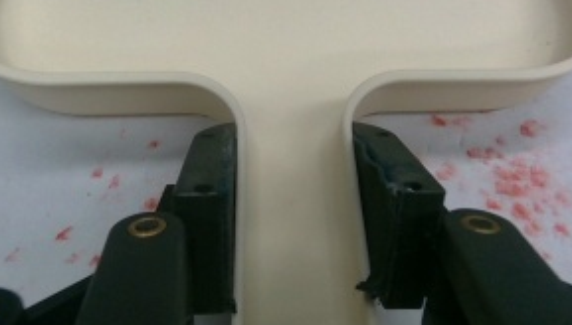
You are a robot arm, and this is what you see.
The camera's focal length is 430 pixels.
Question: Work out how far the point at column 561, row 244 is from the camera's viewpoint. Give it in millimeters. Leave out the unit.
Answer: 106

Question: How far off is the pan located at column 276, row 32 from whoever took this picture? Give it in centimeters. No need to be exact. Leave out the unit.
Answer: 12

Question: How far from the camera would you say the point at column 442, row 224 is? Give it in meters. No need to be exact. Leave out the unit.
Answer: 0.08

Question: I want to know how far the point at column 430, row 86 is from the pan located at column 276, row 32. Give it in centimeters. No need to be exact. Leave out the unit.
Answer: 5

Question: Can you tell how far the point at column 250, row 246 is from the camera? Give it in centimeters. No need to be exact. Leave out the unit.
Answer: 10

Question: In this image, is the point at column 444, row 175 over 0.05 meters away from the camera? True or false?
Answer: true

